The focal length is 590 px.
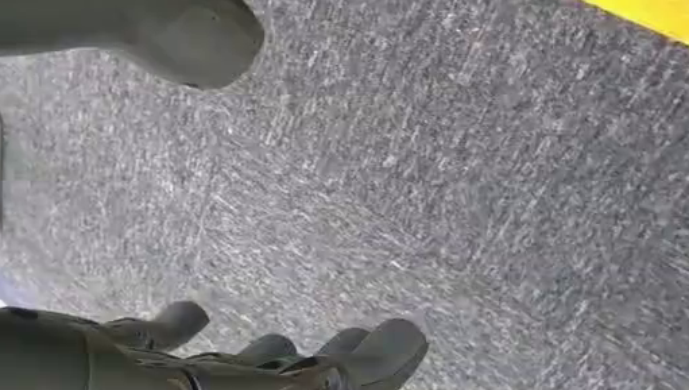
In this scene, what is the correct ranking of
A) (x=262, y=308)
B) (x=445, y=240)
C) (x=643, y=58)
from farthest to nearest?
1. (x=262, y=308)
2. (x=445, y=240)
3. (x=643, y=58)

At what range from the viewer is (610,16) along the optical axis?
54.7 cm

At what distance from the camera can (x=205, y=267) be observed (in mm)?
933

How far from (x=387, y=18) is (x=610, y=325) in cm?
40.3

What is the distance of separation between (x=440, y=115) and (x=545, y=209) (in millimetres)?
147

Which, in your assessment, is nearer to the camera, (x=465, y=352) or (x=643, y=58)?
(x=643, y=58)

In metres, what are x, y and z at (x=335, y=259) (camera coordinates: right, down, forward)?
(-0.015, 0.089, 0.798)

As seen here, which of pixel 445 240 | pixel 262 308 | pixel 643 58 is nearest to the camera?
pixel 643 58

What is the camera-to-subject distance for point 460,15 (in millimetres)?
603

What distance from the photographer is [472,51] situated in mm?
612

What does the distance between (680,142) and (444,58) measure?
8.85 inches

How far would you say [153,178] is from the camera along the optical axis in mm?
911

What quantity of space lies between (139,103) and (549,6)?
0.57 m

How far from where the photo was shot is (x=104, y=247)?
105.0 cm

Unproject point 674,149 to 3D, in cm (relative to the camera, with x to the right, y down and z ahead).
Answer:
(29.0, -3.9, 56.3)

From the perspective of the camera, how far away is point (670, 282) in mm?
608

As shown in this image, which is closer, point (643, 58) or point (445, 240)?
point (643, 58)

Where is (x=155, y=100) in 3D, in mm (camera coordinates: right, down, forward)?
(-280, -140, 842)

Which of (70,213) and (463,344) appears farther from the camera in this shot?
(70,213)

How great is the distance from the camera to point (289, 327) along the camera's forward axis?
35.15 inches

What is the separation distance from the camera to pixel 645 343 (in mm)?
643

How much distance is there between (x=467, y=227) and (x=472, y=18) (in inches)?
8.94

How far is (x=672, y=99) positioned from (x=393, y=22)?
0.27 m
